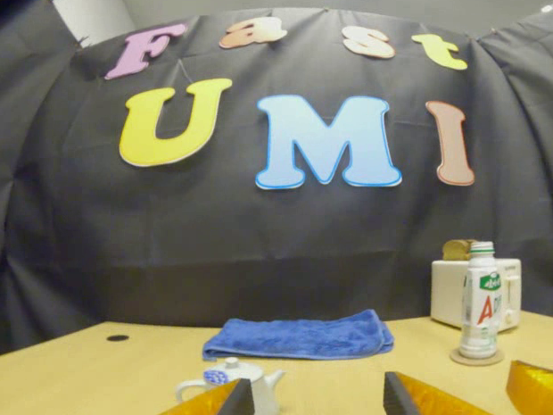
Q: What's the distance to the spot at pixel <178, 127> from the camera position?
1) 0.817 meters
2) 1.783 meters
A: 1)
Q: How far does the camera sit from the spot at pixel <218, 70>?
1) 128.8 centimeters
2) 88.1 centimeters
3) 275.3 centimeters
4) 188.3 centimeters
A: 2)
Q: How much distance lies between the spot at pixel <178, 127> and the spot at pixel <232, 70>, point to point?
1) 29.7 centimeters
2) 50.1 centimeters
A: 1)
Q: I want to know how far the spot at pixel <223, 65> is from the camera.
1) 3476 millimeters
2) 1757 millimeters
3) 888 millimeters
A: 3)
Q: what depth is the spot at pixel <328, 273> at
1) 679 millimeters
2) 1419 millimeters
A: 1)
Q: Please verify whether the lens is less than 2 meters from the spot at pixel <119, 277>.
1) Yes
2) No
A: 1)
